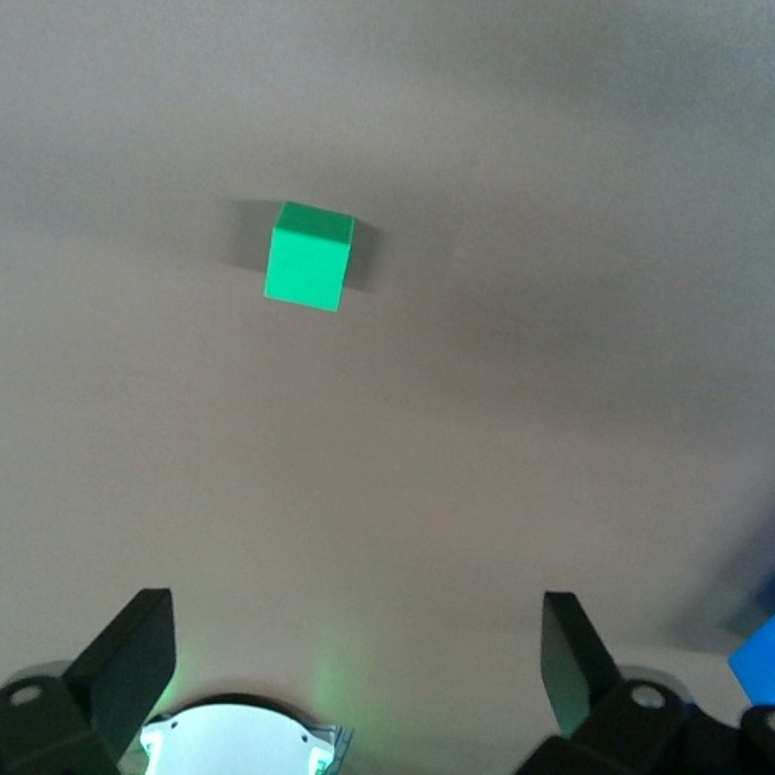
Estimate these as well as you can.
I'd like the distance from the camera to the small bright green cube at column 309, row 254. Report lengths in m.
0.281 meters.
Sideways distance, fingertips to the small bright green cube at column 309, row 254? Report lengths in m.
Left by 0.030 meters.
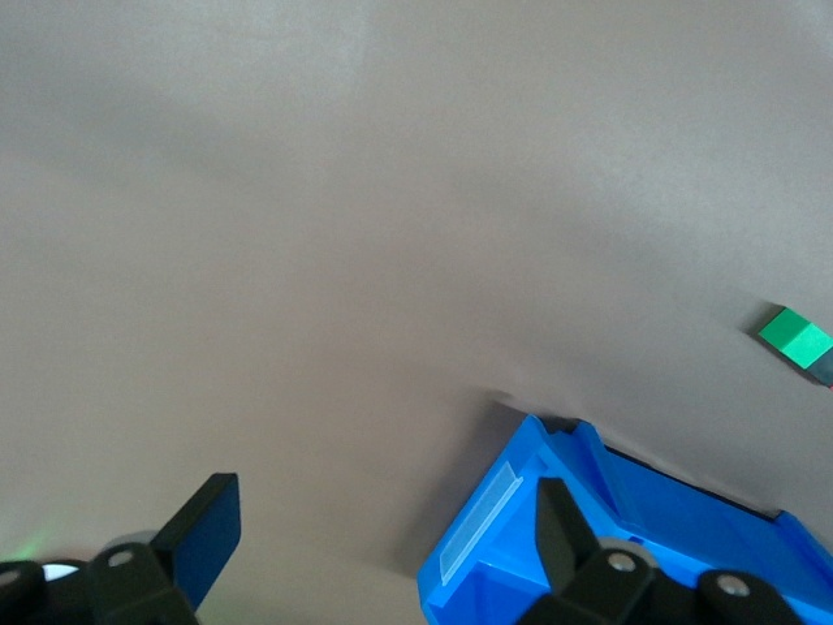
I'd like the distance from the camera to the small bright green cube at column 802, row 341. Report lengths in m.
0.442 meters.
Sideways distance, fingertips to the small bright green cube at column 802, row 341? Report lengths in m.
Right by 0.349 meters.
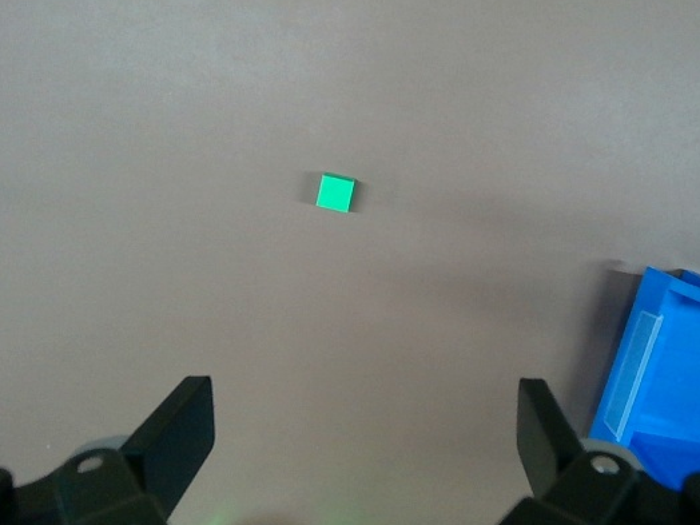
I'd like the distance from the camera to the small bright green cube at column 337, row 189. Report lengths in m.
0.561 meters.
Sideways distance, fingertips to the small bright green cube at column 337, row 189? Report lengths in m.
Left by 0.057 meters.
